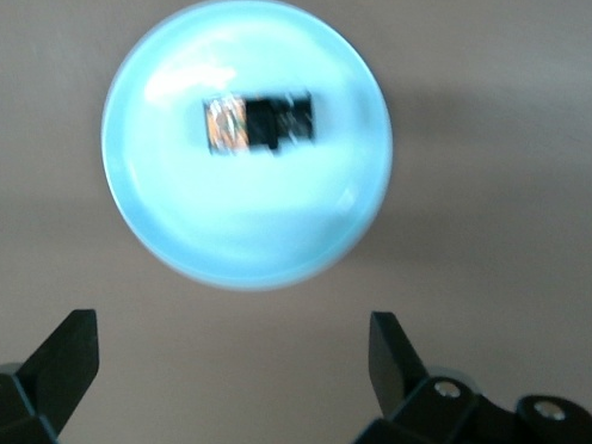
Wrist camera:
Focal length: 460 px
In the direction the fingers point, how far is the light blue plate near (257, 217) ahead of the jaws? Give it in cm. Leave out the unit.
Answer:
15.5
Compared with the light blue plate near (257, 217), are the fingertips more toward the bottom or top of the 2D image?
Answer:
bottom
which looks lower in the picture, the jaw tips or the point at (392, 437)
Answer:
the point at (392, 437)
